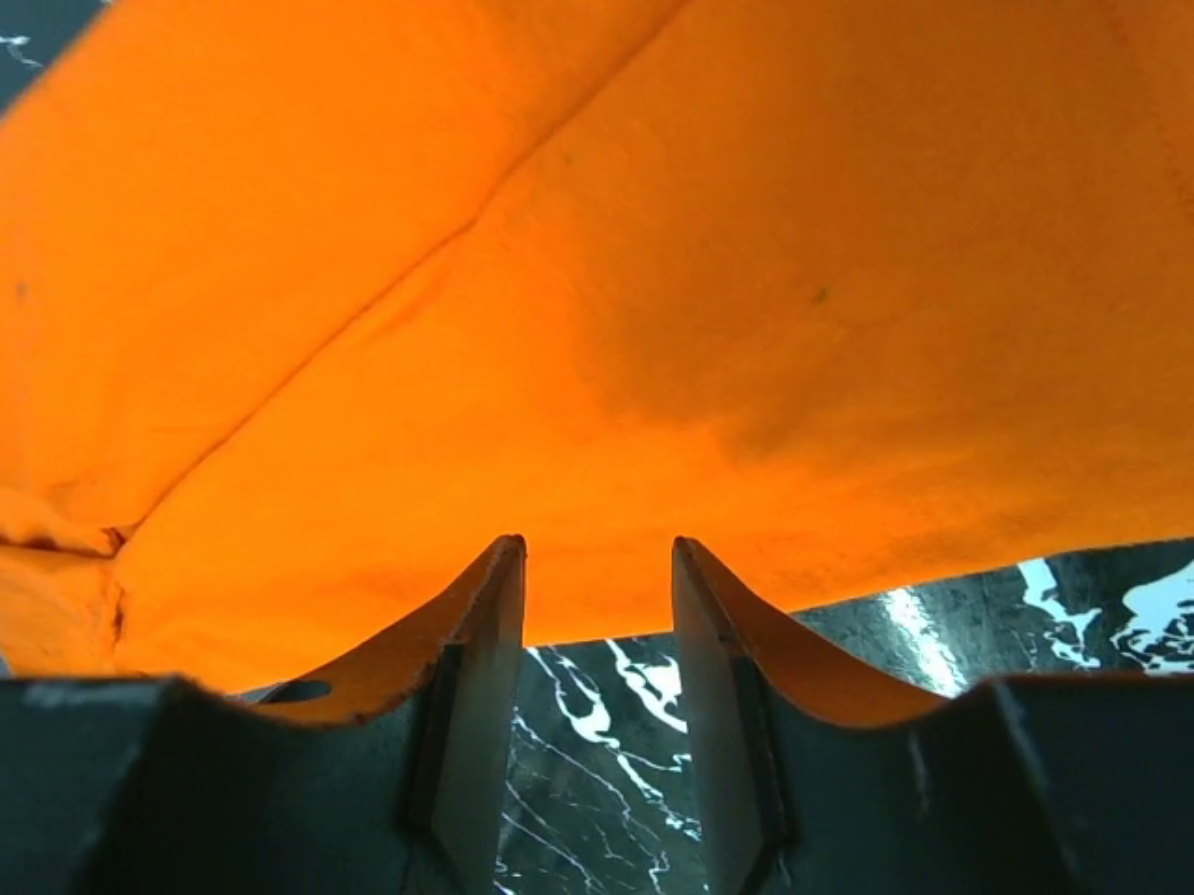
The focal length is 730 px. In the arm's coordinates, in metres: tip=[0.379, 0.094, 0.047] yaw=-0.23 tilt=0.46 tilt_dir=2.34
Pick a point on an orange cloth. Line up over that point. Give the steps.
Orange cloth: at (810, 288)
Going straight down, the gripper lands at: (651, 460)
Offset right in the picture ≈ 0.030 m
Offset up in the picture ≈ 0.048 m
Picture right, in the arm's axes = (cos(yaw), sin(yaw)) = (cos(-0.23), sin(-0.23)) = (0.974, -0.228)
Picture up, in the arm's axes = (-sin(yaw), cos(yaw)) = (0.228, 0.974)
Move = offset right × picture right + offset up × picture up = 0.030 × (0.974, -0.228) + 0.048 × (0.228, 0.974) = (0.040, 0.040) m
New position = tip + move = (0.379, 0.094) + (0.040, 0.040) = (0.419, 0.134) m
Length of the move = √(0.040² + 0.040²) = 0.057 m
Lined up before moving (within 0.02 m)? 0.057 ≥ 0.02, so no
